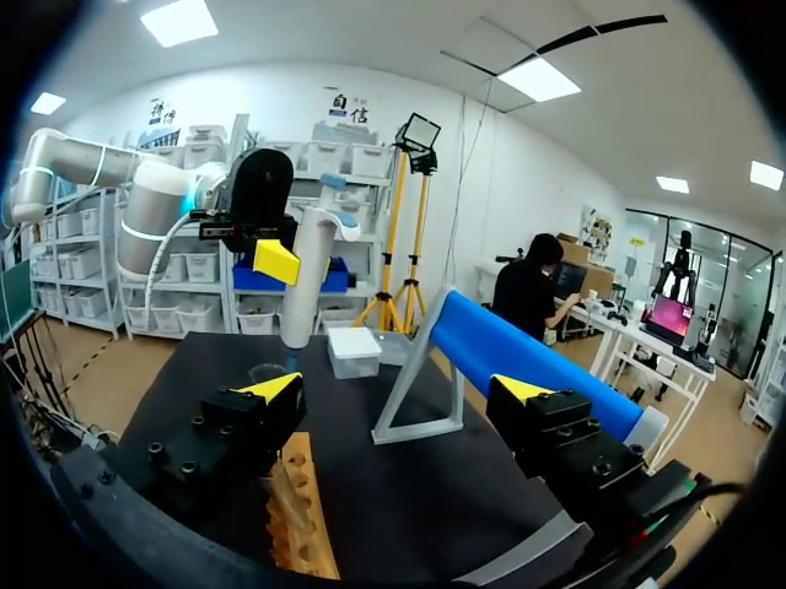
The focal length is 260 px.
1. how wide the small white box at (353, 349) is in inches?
The span of the small white box at (353, 349) from edge to edge is 4.3 in.
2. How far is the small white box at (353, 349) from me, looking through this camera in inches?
From where the picture was taken, the small white box at (353, 349) is about 21.6 in away.
